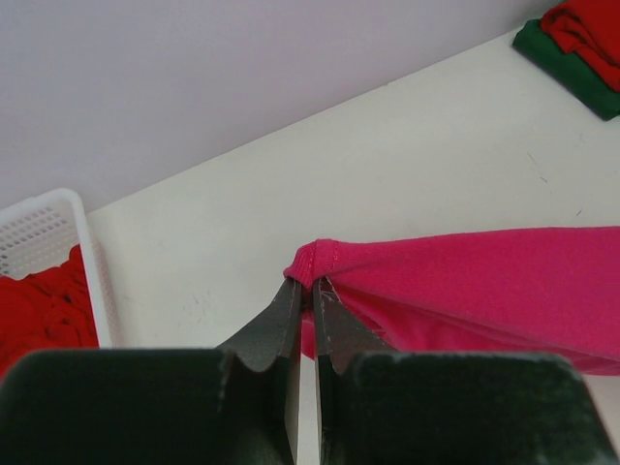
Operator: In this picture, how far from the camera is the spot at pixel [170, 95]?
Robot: Looks like 51.5cm.
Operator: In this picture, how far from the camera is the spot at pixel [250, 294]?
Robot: Looks like 54.0cm.
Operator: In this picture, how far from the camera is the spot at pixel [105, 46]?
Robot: Looks like 42.9cm.
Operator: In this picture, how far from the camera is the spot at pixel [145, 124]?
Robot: Looks like 53.6cm.
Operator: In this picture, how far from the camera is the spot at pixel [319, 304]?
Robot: Looks like 10.8cm.
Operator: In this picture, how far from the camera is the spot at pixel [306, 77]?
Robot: Looks like 59.1cm.
